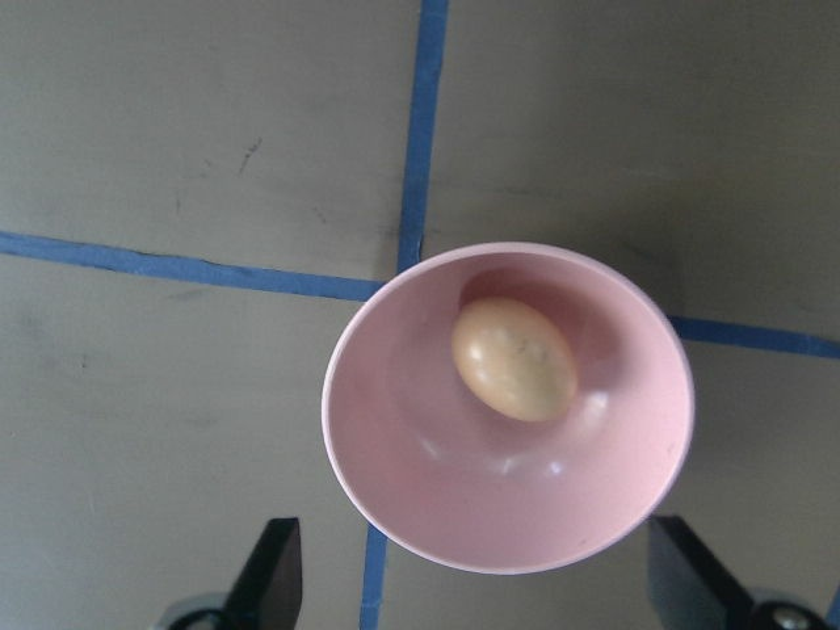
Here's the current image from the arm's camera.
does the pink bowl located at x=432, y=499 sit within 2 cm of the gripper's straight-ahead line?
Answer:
No.
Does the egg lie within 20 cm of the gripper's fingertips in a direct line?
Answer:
Yes.
